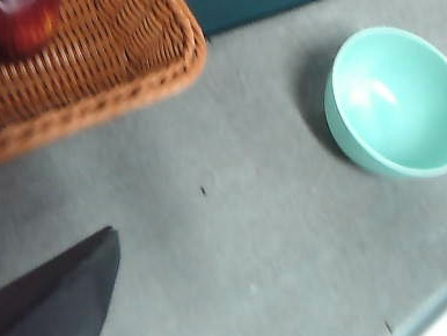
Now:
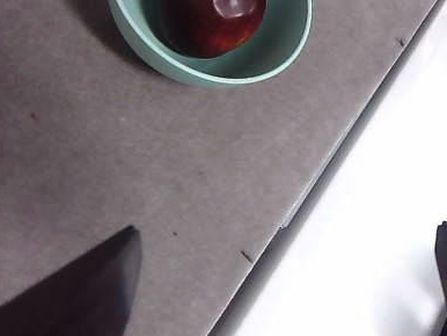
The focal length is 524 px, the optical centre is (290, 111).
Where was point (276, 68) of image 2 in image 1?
[439, 171]
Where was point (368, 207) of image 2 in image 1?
out of view
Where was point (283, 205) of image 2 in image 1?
[425, 294]
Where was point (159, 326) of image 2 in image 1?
out of view
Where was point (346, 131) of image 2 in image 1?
out of view
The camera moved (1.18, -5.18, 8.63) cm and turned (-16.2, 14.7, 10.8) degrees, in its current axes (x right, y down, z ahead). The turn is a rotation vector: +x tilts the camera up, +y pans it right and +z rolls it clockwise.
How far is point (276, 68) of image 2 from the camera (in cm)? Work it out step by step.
Match in image 1: (439, 171)
Lens distortion: small
With the camera's turn undone = (439, 171) rotated by (16.2, -14.7, -10.8) degrees = (296, 6)
Parallax in y = 6 - 68 = -62 px
Pixels from centre = 6 - 111 = -105 px
Depth = (focal length · move down - pixels from centre · move ahead) / parallax = (524 · (-5.18) - (-105) · 8.63) / (-62) = (-2714.32 - (-906.15)) / (-62) = -1808.17 / (-62) = 29.2 cm
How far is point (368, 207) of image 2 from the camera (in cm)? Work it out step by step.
Match in image 1: out of view, so can't triangulate
Depth ≈ 36.7 cm
